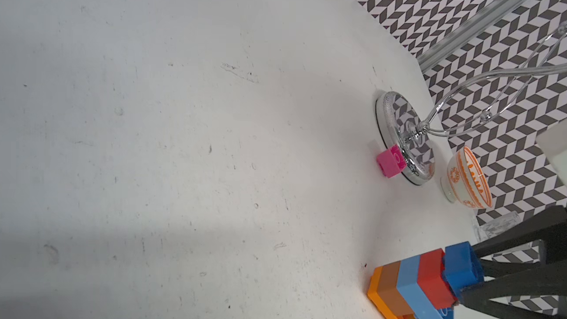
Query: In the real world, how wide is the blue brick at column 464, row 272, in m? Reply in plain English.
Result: The real width of the blue brick at column 464, row 272 is roughly 0.030m.
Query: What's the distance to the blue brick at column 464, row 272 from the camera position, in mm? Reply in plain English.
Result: The camera is separated from the blue brick at column 464, row 272 by 220mm.
